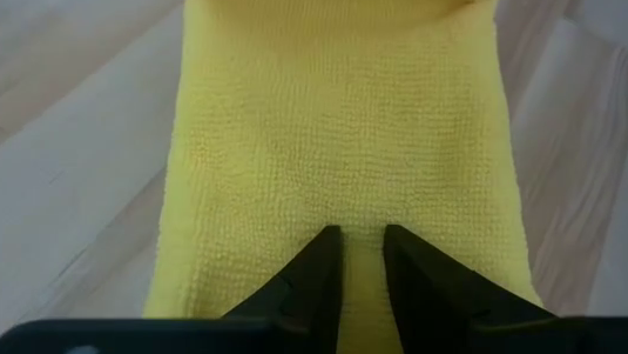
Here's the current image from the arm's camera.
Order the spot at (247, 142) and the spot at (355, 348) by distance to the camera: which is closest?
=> spot at (355, 348)
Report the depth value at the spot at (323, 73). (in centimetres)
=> 13.0
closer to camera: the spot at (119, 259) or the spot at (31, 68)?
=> spot at (119, 259)
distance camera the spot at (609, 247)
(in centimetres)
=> 11.3
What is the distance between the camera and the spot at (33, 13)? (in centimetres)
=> 13.3
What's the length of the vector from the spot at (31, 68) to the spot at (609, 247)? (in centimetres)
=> 19.0
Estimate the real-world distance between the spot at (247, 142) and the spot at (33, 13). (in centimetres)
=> 9.0
